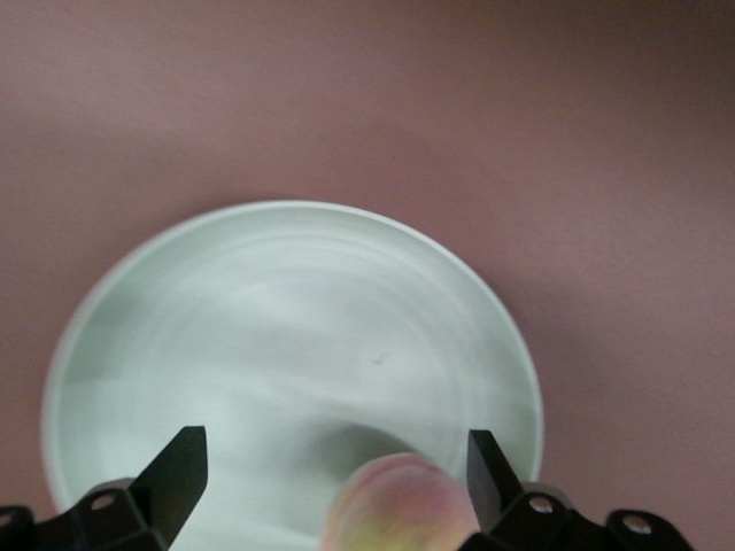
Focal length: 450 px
**Question:** What's the depth of the spot at <636, 54> in this frame? Tell me briefly.
**Answer:** The spot at <636, 54> is at a depth of 8.2 inches.

**Question:** What's the depth of the spot at <49, 225> in this frame? Tell me briefly.
**Answer:** The spot at <49, 225> is at a depth of 8.2 inches.

**Question:** What's the depth of the spot at <357, 300> in this frame? Tell me briefly.
**Answer:** The spot at <357, 300> is at a depth of 8.3 inches.

**Question:** What's the depth of the spot at <261, 23> in this frame? Tell me briefly.
**Answer:** The spot at <261, 23> is at a depth of 7.8 inches.

**Question:** What's the depth of the spot at <578, 358> in this frame? Tell me briefly.
**Answer:** The spot at <578, 358> is at a depth of 9.1 inches.

**Question:** What's the depth of the spot at <100, 93> in this frame? Tell me briefly.
**Answer:** The spot at <100, 93> is at a depth of 7.9 inches.

**Question:** the depth at the spot at <23, 142>? Tell me briefly.
**Answer:** From the lens, the spot at <23, 142> is about 8.0 inches away.

